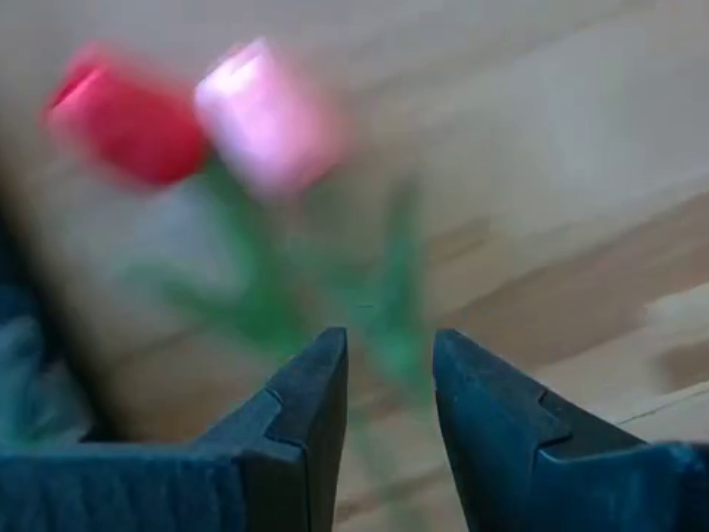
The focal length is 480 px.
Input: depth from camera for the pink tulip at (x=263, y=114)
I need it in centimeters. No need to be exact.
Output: About 16 centimeters.
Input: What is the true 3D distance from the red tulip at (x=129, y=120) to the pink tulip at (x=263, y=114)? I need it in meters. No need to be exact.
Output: About 0.04 meters.
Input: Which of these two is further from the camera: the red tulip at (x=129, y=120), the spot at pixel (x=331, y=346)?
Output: The red tulip at (x=129, y=120).
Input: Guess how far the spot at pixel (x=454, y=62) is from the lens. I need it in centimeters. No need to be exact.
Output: About 17 centimeters.
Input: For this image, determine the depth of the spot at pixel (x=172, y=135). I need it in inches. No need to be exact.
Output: About 6 inches.
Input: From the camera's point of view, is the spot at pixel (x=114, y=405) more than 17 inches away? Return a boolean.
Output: False
